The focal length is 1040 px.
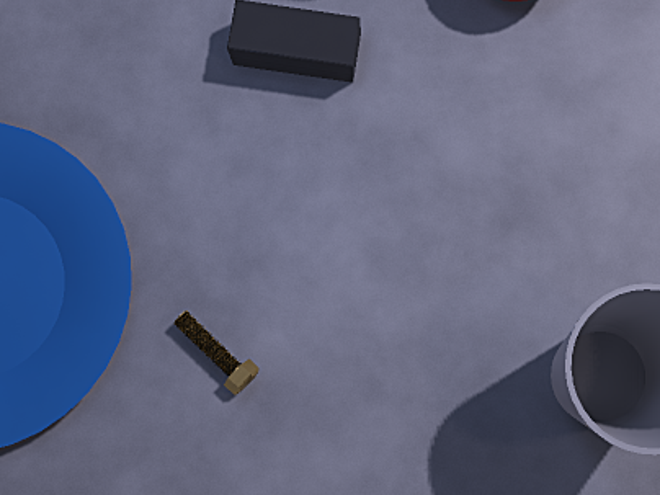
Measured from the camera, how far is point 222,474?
626mm

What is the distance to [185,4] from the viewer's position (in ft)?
2.211

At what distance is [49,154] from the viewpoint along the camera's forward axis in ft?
2.121

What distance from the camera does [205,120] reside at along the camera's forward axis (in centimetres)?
66.1

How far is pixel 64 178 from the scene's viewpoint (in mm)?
645

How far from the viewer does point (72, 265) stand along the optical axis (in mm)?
643

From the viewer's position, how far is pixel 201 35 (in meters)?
0.670
